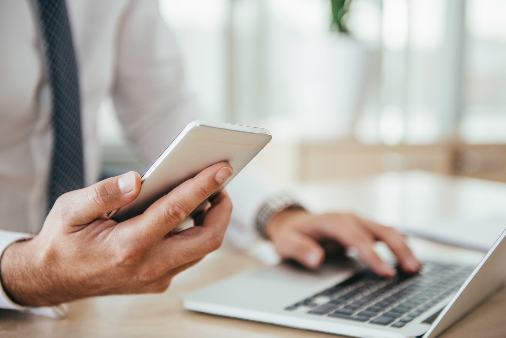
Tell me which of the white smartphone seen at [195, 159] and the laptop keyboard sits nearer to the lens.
the white smartphone
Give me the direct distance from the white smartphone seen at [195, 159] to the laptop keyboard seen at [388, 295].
approx. 24.3cm
